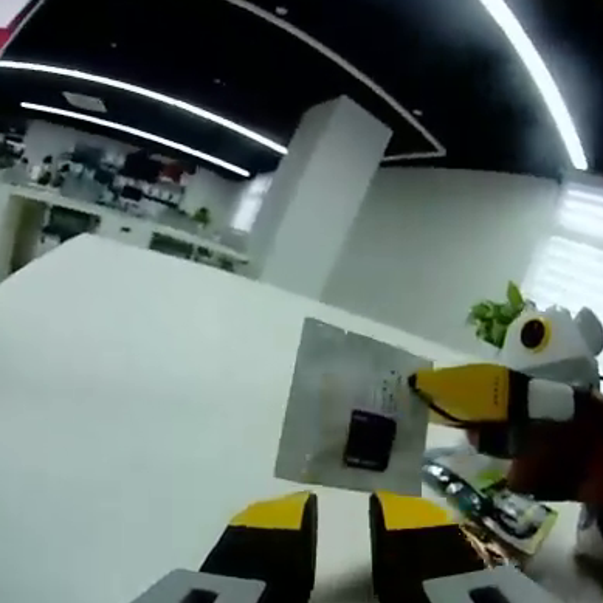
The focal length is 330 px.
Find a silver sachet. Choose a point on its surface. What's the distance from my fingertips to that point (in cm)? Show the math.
Where the fingertips would meet: at (331, 471), depth ≈ 12.4 cm
Silver sachet: at (351, 428), depth ≈ 12.5 cm
Forward = object depth - fingertip depth = 12.5 - 12.4 = 0.1 cm
Right of the fingertips ≈ 0.8 cm
Down from the fingertips ≈ -1.8 cm
Distance = √(forward² + right² + down²) = √(0.1² + 0.8² + (-1.8)²) = 2.0 cm
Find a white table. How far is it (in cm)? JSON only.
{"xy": [59, 386], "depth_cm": 15.6}
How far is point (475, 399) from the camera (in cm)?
13.7
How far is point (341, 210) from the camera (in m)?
2.92
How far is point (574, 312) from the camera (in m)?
2.06
